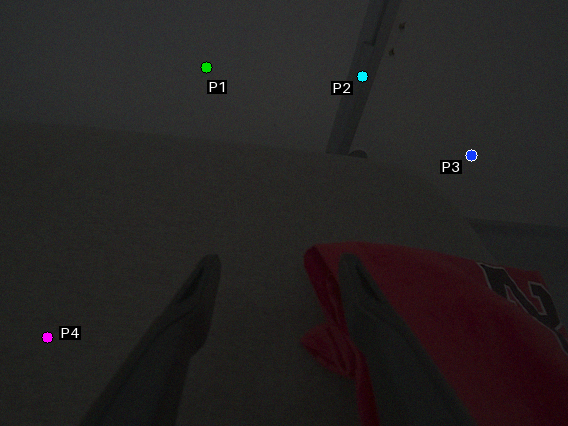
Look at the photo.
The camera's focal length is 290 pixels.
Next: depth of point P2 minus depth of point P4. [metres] Compared with point P4, point P2 is farther from the lens by 0.34 m.
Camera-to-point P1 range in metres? From the lens, point P1 is about 0.44 m away.
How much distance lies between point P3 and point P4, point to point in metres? Measured in 3D, the distance from point P3 to point P4 is 0.78 m.
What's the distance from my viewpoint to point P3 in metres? The depth at point P3 is 0.66 m.
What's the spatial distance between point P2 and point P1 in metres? Point P1 lies at a distance from point P2 of about 0.26 m.
